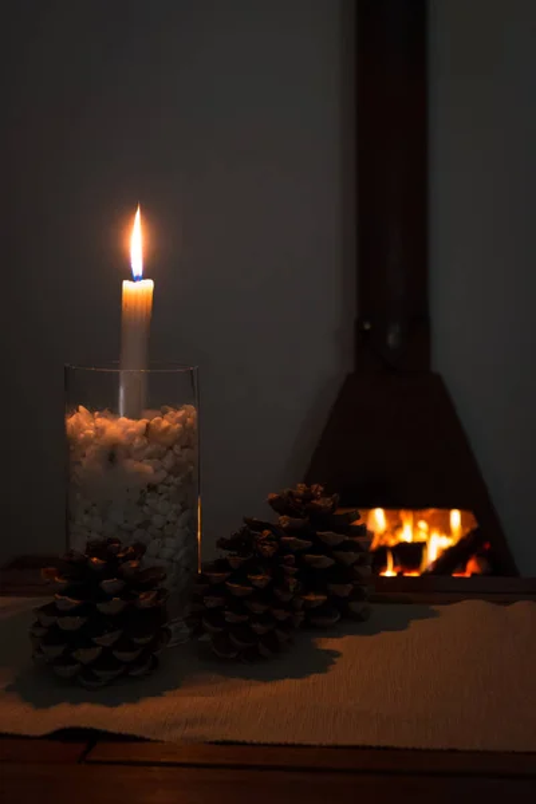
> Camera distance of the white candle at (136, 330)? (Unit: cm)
Depth: 101.0 cm.
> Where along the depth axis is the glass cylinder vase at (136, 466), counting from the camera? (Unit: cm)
Somewhere near 97.9 cm.
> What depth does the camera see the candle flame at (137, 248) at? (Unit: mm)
Depth: 1074 mm.
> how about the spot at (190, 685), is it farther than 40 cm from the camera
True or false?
True
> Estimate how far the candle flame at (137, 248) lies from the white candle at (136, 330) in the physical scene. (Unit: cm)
~9.2 cm
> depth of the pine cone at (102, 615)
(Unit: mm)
The camera is 924 mm from the pine cone at (102, 615).
